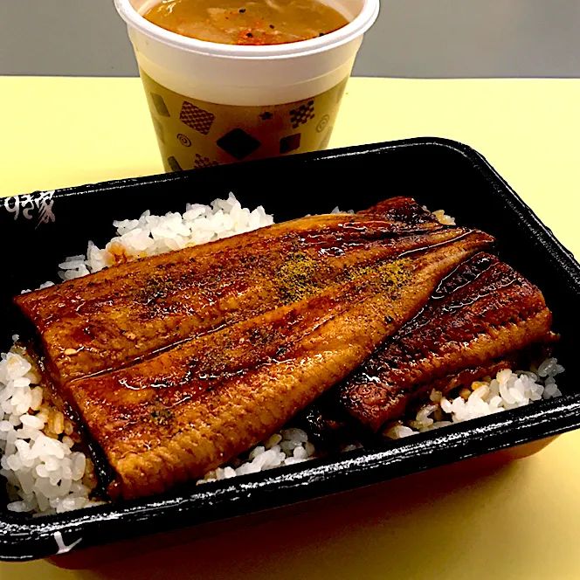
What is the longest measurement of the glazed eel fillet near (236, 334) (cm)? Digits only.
13.9
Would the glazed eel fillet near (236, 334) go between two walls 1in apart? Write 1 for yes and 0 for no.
0
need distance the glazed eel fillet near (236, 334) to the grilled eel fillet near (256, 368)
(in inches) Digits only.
0.5
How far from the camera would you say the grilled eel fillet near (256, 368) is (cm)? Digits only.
31.4
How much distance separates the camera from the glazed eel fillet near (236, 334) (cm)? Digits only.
32.2
